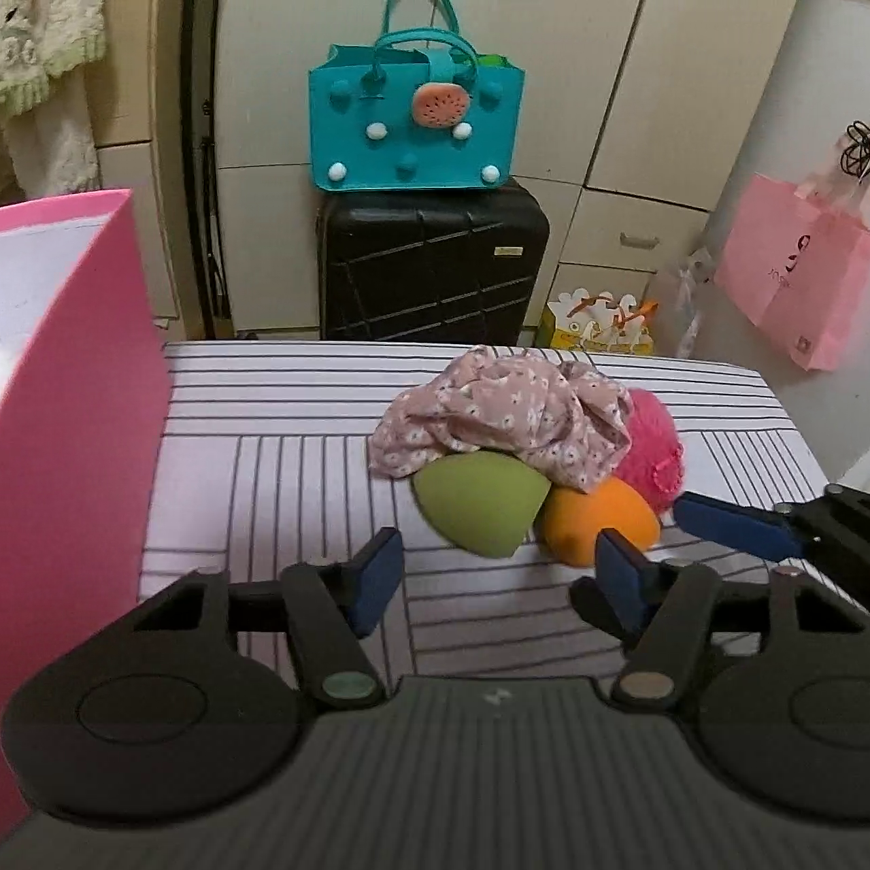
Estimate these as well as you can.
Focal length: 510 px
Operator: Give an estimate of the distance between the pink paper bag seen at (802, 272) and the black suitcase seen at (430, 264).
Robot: 23.9 inches or so.
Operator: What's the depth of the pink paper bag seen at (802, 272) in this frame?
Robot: Somewhere near 27.9 inches.
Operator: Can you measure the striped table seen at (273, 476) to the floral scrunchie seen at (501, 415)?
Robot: About 4.1 inches, straight-line.
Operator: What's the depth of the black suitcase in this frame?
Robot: Looks like 28.3 inches.
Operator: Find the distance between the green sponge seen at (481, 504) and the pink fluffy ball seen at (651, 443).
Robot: They're about 3.3 inches apart.
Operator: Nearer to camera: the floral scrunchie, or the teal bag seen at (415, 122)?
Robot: That would be the floral scrunchie.
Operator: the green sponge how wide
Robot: About 1.9 inches.
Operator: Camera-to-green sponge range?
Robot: Somewhere near 7.3 inches.
